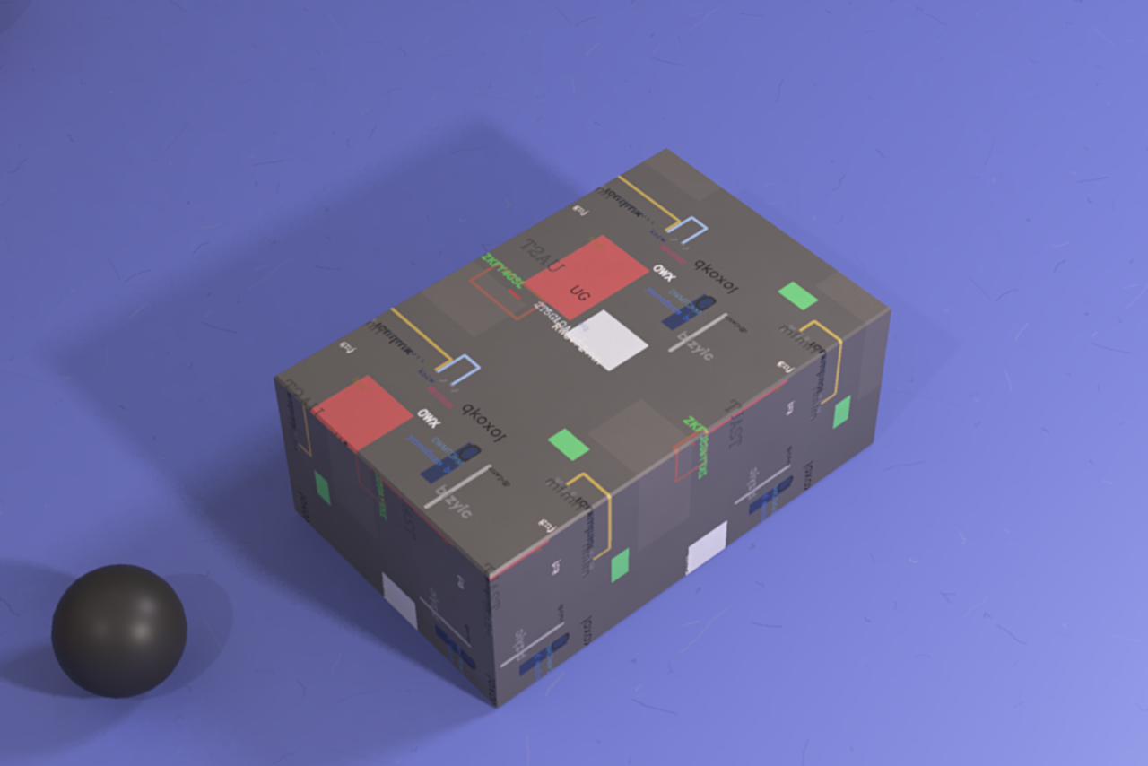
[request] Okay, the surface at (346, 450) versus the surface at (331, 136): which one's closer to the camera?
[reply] The surface at (346, 450)
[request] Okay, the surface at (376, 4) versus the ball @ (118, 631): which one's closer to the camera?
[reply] The ball @ (118, 631)
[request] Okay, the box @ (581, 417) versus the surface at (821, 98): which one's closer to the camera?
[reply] The box @ (581, 417)
